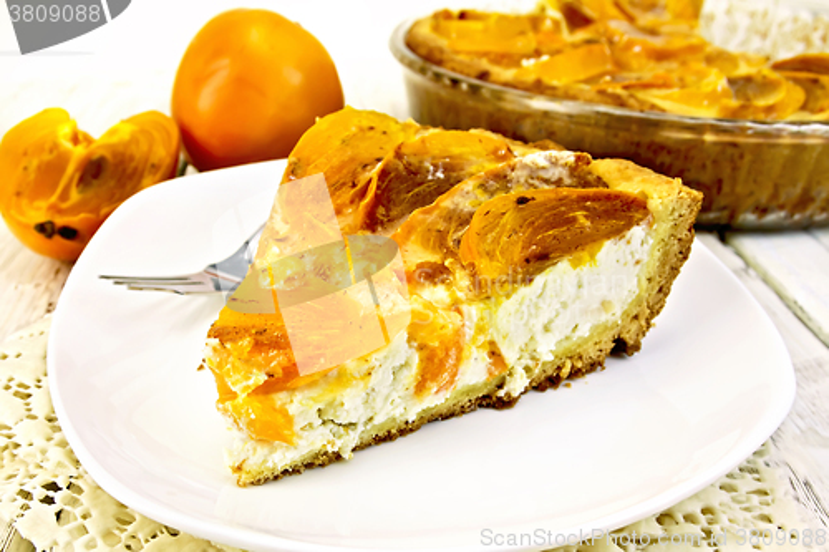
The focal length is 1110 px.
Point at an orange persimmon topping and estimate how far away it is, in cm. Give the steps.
Location: (546, 227)
Opposite edges: (460, 252), (645, 203)
Apparent size = √((645 - 460)² + (252 - 203)²) = 191 px
True size ≈ 4.9 cm
Distance = focal length × true size / apparent size = 1110 × 4.9 / 191 = 28.5 cm
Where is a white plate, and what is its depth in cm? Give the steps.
Location: (413, 474)
Opposite edges: (48, 368), (758, 441)
Apparent size = √((758 - 48)² + (441 - 368)²) = 714 px
True size ≈ 17.9 cm
Distance = focal length × true size / apparent size = 1110 × 17.9 / 714 = 27.8 cm
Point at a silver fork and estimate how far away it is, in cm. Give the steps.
Location: (203, 277)
Opposite edges: (100, 277), (252, 261)
Apparent size = √((252 - 100)² + (277 - 261)²) = 153 px
True size ≈ 4.6 cm
Distance = focal length × true size / apparent size = 1110 × 4.6 / 153 = 33.4 cm
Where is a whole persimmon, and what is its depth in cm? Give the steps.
Location: (251, 88)
Opposite edges: (183, 136), (319, 42)
Apparent size = √((319 - 183)² + (136 - 42)²) = 165 px
True size ≈ 5.9 cm
Distance = focal length × true size / apparent size = 1110 × 5.9 / 165 = 39.7 cm
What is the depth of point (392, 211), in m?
0.302
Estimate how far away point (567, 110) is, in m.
0.378
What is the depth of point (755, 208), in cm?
39.2
